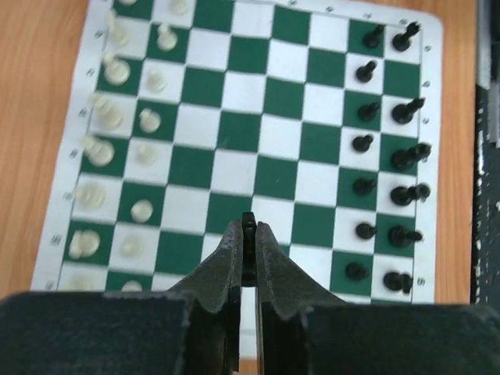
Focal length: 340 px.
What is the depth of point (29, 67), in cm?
29.3
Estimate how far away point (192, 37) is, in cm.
30.9
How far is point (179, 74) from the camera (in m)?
0.303
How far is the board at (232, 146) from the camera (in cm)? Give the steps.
Actual size ≈ 33.6 cm
Edges: (62, 139), (438, 155)
Apparent size = sqrt((438 - 62)^2 + (155 - 139)^2) = 376 px
Distance from the camera = focal length * actual size / apparent size = 340 * 33.6 / 376 = 30.4 cm
